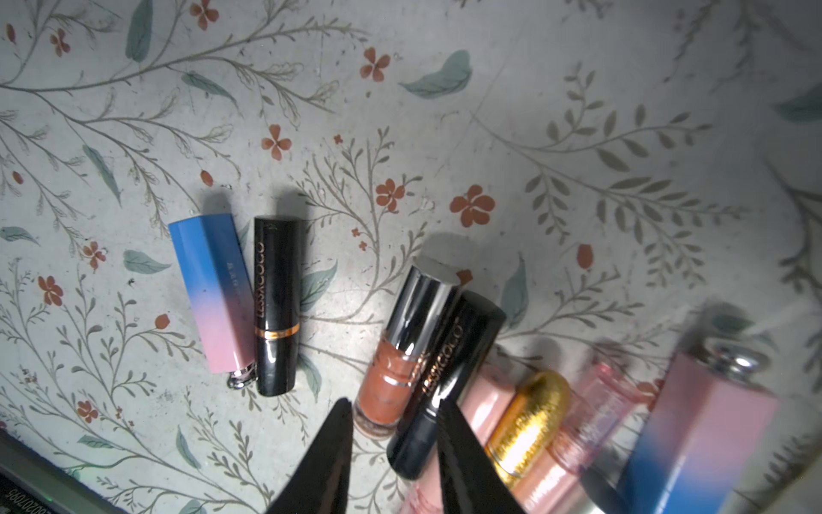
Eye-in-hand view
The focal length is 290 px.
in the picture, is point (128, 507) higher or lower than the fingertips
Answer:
lower
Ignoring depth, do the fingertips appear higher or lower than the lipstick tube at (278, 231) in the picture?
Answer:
lower
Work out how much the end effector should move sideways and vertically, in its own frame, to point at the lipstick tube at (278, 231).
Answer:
5.0 centimetres left and 4.2 centimetres up
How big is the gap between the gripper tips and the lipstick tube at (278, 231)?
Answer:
8.0 centimetres
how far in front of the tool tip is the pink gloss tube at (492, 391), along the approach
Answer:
1.8 centimetres
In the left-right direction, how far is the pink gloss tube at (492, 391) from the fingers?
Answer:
3.7 centimetres right
